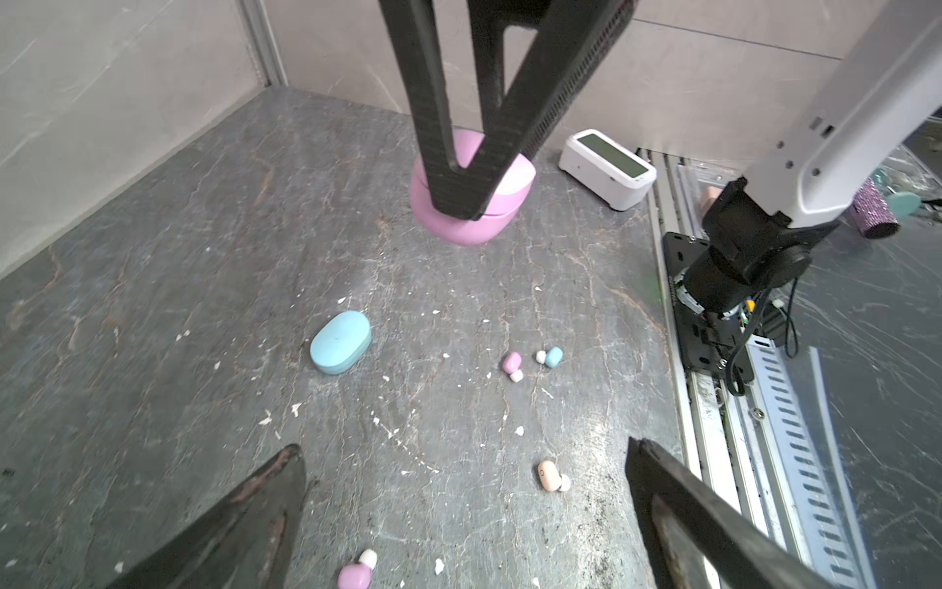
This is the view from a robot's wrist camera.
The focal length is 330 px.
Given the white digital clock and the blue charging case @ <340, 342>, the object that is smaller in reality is the blue charging case.
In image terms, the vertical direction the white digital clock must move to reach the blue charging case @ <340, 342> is down.
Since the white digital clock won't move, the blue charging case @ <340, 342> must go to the right in the image to meet it.
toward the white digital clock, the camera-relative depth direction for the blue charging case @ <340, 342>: farther
